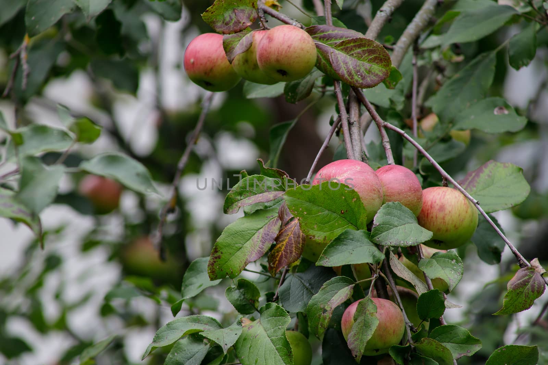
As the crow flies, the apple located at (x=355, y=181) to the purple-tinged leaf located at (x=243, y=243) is 11.7 cm.
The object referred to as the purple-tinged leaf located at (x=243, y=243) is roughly 8.8 cm long.
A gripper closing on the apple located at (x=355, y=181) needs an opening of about 6.4 cm.
